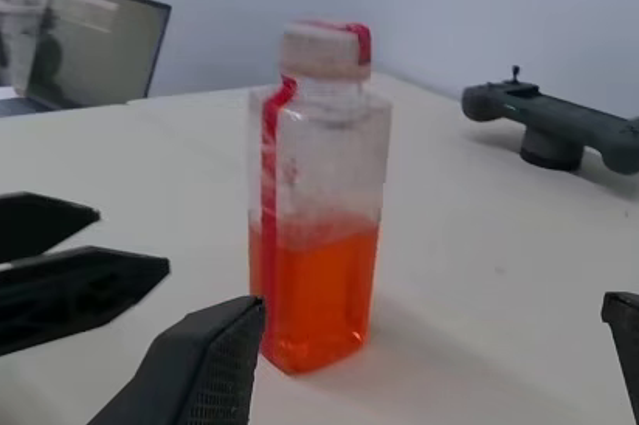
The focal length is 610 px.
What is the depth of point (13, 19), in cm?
109.5
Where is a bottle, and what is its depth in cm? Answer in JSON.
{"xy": [318, 141], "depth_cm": 26.3}
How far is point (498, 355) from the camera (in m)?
0.334
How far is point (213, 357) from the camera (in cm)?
7.7
